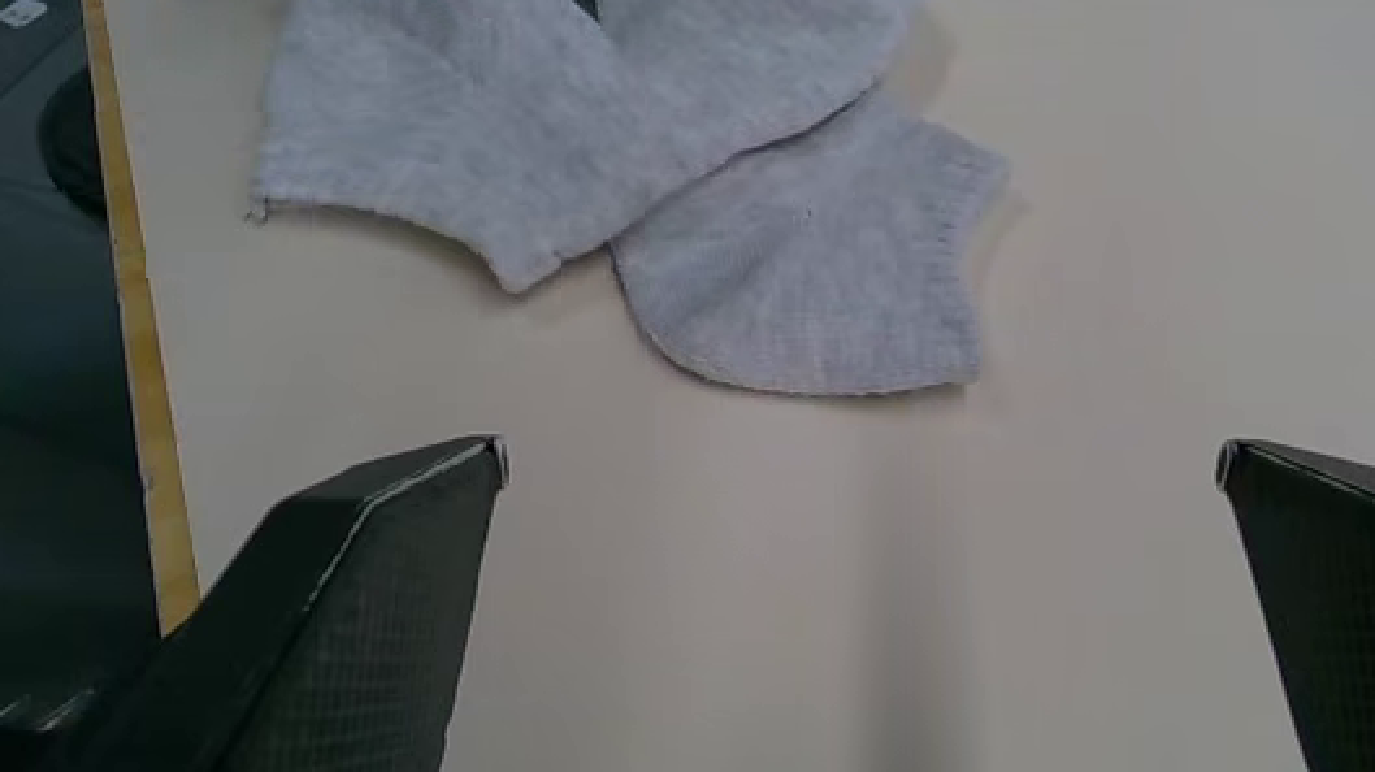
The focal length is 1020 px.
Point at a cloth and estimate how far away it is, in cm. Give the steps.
Position in the image: (786, 214)
Endpoints: (274, 65), (1005, 170)
Size in the image = √((1005 - 274)² + (170 - 65)²) = 739 px
True size ≈ 17.3 cm
Depth = focal length × true size / size in the image = 1020 × 17.3 / 739 = 23.9 cm
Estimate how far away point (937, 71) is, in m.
0.258
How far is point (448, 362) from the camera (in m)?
0.193
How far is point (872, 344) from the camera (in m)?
0.201
